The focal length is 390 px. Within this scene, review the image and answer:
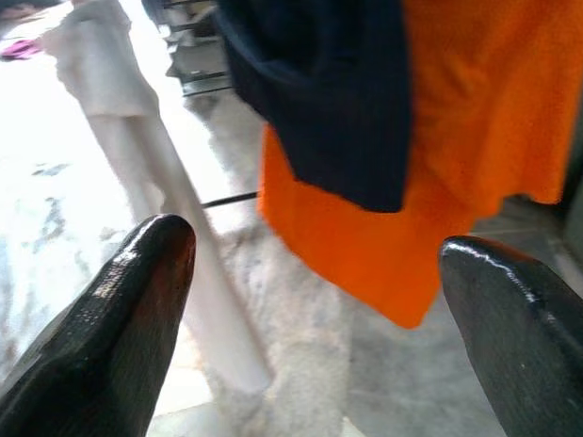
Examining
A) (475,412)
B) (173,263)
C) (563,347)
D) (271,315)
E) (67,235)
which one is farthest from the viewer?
(67,235)

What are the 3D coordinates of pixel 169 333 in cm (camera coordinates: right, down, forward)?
(-2.7, 2.5, 8.3)

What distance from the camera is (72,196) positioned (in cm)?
117.2

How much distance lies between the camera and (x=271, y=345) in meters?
0.808

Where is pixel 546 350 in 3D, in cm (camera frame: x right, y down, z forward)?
(4.2, 2.2, 6.1)

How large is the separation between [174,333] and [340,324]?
0.775 meters

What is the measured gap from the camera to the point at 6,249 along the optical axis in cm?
104.4

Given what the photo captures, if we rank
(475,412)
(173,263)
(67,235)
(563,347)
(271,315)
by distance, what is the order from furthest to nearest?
(67,235) → (271,315) → (475,412) → (173,263) → (563,347)

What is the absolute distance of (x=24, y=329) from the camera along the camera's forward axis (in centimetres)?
87.0

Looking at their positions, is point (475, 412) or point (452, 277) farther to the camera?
point (475, 412)

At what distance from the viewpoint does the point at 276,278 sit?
3.004 ft

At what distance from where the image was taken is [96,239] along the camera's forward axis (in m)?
1.038

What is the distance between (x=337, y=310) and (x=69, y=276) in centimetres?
68.1

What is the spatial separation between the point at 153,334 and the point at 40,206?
1.311 m

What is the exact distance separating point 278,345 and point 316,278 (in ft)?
0.605

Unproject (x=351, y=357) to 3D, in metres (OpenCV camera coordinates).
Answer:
(0.124, 0.287, 0.779)

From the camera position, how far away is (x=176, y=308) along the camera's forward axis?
0.291 feet

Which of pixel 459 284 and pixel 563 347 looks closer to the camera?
pixel 563 347

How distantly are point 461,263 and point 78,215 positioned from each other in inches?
48.01

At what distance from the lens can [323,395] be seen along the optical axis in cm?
73.5

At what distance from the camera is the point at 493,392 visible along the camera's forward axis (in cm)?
7.8

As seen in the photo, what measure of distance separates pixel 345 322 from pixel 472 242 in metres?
0.775
